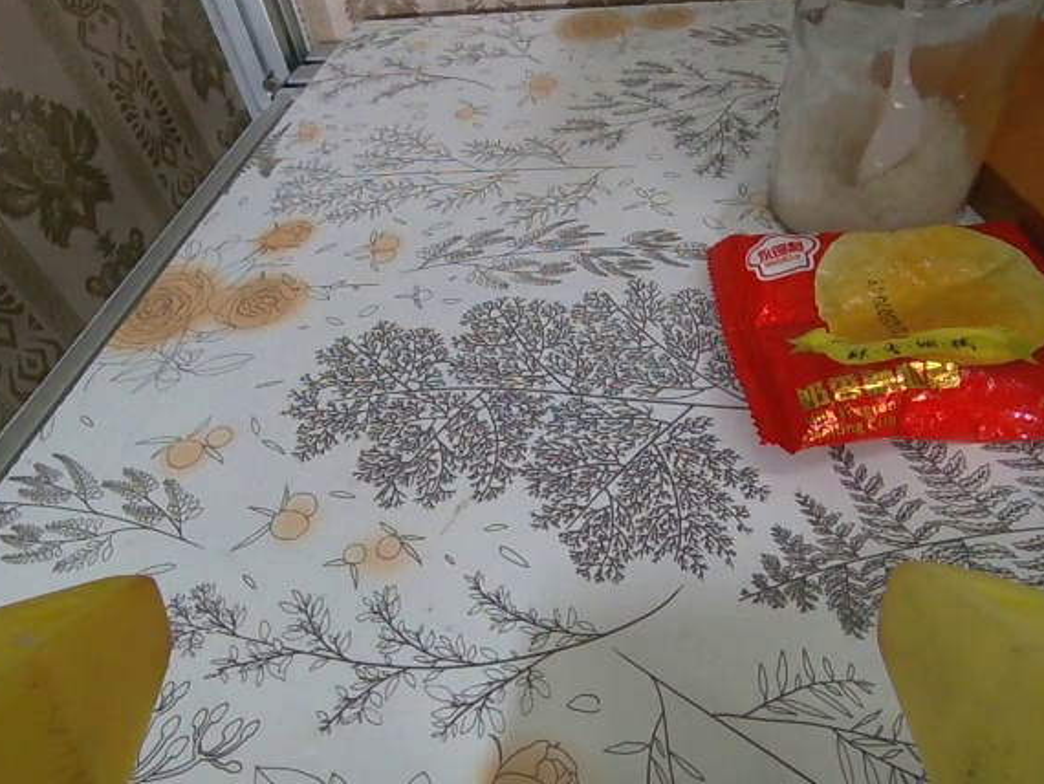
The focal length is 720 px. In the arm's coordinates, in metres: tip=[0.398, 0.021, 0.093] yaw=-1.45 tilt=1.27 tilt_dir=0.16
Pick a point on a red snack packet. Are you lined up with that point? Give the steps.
Red snack packet: at (905, 336)
Going straight down, the gripper lands at: (566, 778)
Offset right in the image ≈ 0.098 m
Offset up in the image ≈ 0.094 m
Image right, in the arm's axes = (cos(yaw), sin(yaw)) = (cos(-1.45), sin(-1.45)) = (0.121, -0.993)
Image up, in the arm's axes = (-sin(yaw), cos(yaw)) = (0.993, 0.121)
Move = offset right × image right + offset up × image up = 0.098 × (0.121, -0.993) + 0.094 × (0.993, 0.121) = (0.105, -0.086) m
New position = tip + move = (0.398, 0.021) + (0.105, -0.086) = (0.503, -0.065) m
Distance to move = √(0.105² + (-0.086)²) = 0.136 m
Lined up (within 0.02 m)? 0.136 ≥ 0.02, so no
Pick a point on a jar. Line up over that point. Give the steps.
Jar: at (887, 59)
Going straight down, the gripper lands at: (566, 778)
Offset right in the image ≈ 0.103 m
Offset up in the image ≈ 0.150 m
Image right, in the arm's axes = (cos(yaw), sin(yaw)) = (cos(-1.45), sin(-1.45)) = (0.121, -0.993)
Image up, in the arm's axes = (-sin(yaw), cos(yaw)) = (0.993, 0.121)
Move = offset right × image right + offset up × image up = 0.103 × (0.121, -0.993) + 0.150 × (0.993, 0.121) = (0.161, -0.084) m
New position = tip + move = (0.398, 0.021) + (0.161, -0.084) = (0.559, -0.063) m
Distance to move = √(0.161² + (-0.084)²) = 0.182 m
Already lined up (within 0.02 m)? 0.182 ≥ 0.02, so no
